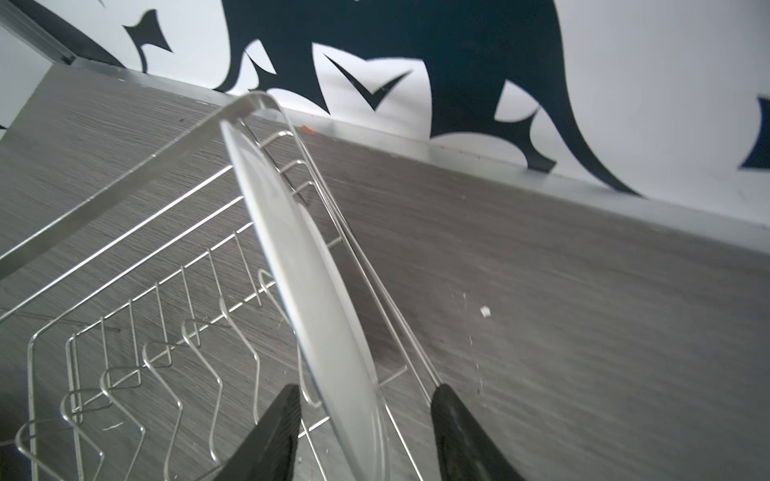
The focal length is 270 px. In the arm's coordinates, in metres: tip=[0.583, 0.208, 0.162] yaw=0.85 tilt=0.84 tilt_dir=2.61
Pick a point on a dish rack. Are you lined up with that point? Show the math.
Dish rack: at (92, 395)
Where the gripper would land if lowered straight down: (401, 368)
Error right in the picture ≈ -0.308 m
Error up in the picture ≈ -0.023 m
Picture right, in the arm's axes = (cos(yaw), sin(yaw)) = (cos(0.85), sin(0.85)) = (0.660, 0.751)
Picture up, in the arm's axes = (-sin(yaw), cos(yaw)) = (-0.751, 0.660)
Move = error right * picture right + error up * picture up = -0.308 * (0.660, 0.751) + (-0.023) * (-0.751, 0.660) = (-0.186, -0.246) m
Goal = tip + move = (0.583, 0.208) + (-0.186, -0.246) = (0.397, -0.038) m
Length of the move = sqrt((-0.186)^2 + (-0.246)^2) = 0.308 m
Lined up (within 0.02 m)? 0.308 >= 0.02, so no
